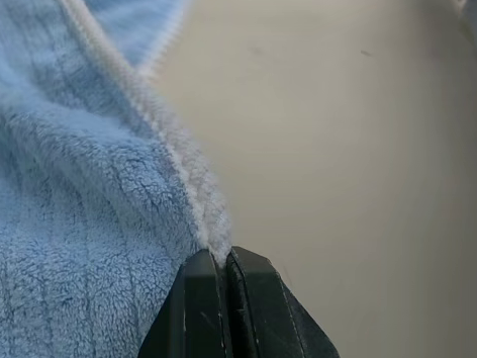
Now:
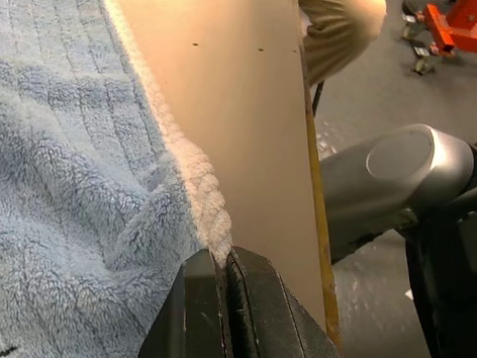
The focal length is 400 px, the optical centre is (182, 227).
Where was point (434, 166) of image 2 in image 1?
out of view
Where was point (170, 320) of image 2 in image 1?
on the gripper
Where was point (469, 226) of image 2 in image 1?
out of view
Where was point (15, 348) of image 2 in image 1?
moved
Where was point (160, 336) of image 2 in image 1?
on the gripper
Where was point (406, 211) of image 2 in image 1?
out of view
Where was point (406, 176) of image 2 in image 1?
out of view
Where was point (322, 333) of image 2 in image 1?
on the gripper
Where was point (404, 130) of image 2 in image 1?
out of view
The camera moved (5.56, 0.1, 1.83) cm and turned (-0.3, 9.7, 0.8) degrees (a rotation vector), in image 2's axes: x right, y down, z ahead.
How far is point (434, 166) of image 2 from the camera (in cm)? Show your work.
Same point in image 1: out of view, so can't triangulate
Estimated depth ~ 32.1 cm
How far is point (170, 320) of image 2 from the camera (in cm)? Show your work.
Same point in image 1: it moves with the camera, so can't triangulate
Estimated depth ~ 7.2 cm
